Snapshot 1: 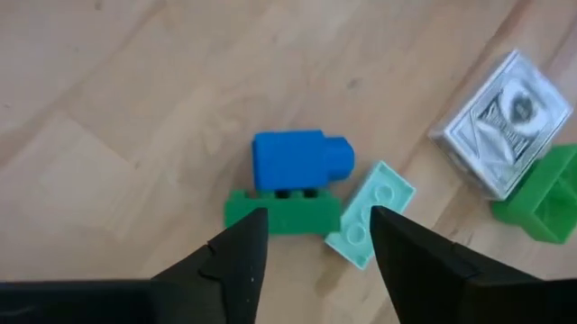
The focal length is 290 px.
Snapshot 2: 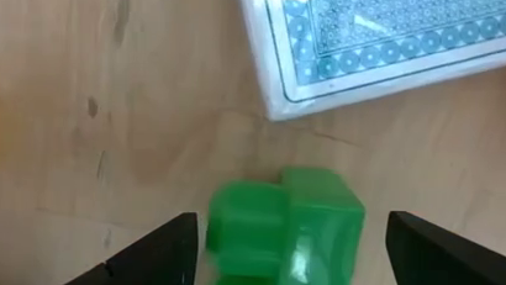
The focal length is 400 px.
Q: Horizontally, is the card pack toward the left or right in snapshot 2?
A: Right.
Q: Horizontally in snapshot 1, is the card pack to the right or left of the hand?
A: Right.
